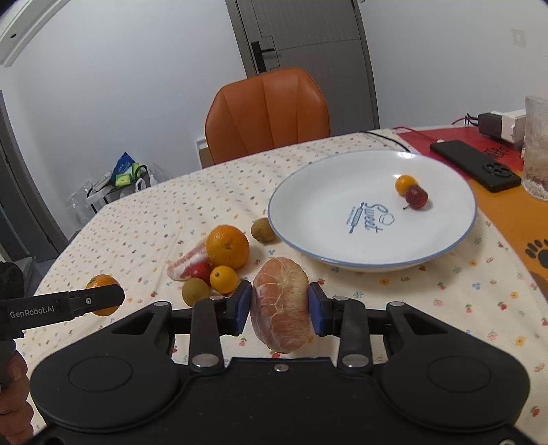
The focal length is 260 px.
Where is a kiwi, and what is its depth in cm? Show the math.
Position in the image: (261, 230)
Edges: (256, 220), (267, 242)
Apparent size = √((267 - 256)² + (242 - 220)²) = 25 px
Real size ≈ 2.6 cm
Depth = focal length · real size / apparent size = 260 · 2.6 / 25 = 27.0 cm
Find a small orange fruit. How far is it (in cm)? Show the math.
Position in the image: (227, 246)
Edges: (205, 242), (249, 250)
Apparent size = √((249 - 205)² + (250 - 242)²) = 45 px
Real size ≈ 4.3 cm
Depth = focal length · real size / apparent size = 260 · 4.3 / 45 = 24.8 cm
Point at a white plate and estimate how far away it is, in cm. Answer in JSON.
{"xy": [314, 209], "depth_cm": 29.0}
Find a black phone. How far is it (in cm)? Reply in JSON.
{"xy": [493, 175], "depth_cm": 25.5}
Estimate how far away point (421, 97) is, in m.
1.038
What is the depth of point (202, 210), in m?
0.383
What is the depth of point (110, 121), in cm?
166.5
